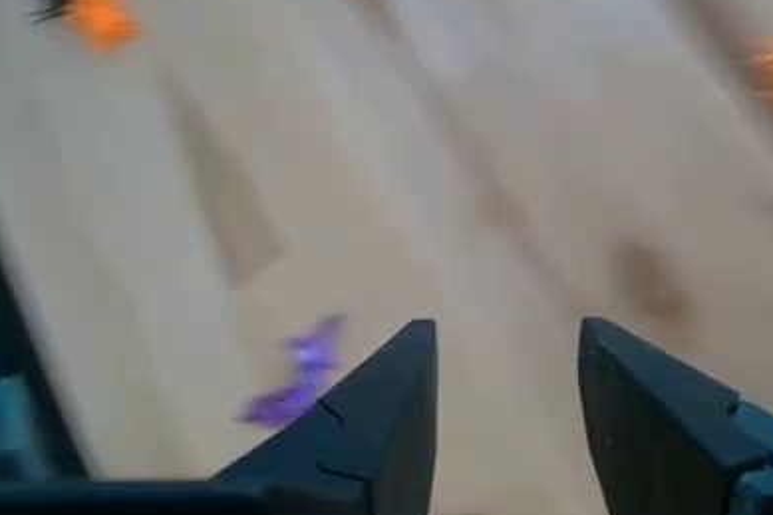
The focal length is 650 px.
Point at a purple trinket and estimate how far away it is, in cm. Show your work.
Pixel: (305, 384)
Edge pixels: (268, 428), (338, 314)
Apparent size = √((338 − 268)² + (428 − 314)²) = 134 px
True size ≈ 5.7 cm
Depth = focal length × true size / apparent size = 650 × 5.7 / 134 = 27.6 cm
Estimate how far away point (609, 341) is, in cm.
9.5
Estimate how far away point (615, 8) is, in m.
0.248
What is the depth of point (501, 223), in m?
0.252
